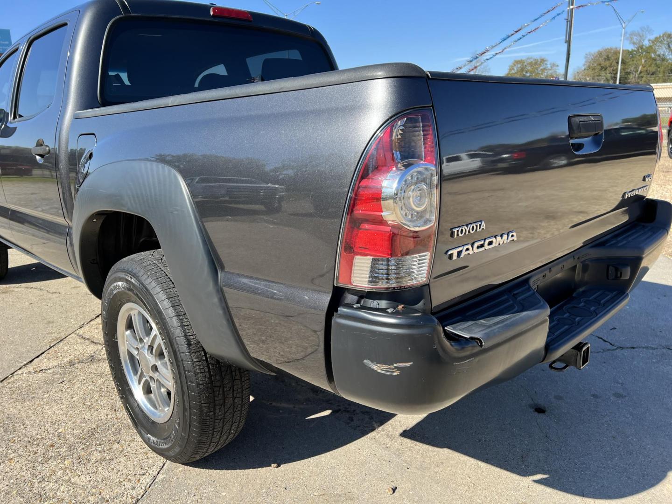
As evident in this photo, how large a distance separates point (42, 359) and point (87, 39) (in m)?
1.88

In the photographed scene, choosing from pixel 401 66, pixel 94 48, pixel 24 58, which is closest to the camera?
pixel 401 66

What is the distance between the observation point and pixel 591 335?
344cm

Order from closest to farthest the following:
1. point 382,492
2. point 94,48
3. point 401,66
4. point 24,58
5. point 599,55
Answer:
point 401,66
point 382,492
point 94,48
point 24,58
point 599,55

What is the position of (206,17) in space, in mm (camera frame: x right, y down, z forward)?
(-743, -1338, 3049)

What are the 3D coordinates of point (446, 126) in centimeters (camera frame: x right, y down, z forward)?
(31, -35, 148)

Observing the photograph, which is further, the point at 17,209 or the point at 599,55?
the point at 599,55

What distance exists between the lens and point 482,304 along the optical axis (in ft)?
5.81

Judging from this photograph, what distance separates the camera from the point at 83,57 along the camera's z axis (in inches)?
105

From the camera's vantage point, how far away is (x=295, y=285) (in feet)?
5.24

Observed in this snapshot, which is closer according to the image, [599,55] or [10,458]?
[10,458]

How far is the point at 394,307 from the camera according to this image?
4.84 ft

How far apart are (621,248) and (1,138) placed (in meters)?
3.62

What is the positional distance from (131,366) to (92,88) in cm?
139

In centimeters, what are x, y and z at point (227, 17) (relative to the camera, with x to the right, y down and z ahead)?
(-64, -138, 314)

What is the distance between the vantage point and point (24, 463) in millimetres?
2254

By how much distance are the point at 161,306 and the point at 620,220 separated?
215cm

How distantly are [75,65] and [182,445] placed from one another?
193cm

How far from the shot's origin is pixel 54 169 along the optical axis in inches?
107

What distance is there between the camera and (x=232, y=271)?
1.75m

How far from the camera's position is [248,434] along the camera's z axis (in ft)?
8.07

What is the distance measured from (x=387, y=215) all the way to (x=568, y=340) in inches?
38.5

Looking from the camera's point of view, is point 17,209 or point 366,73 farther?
point 17,209
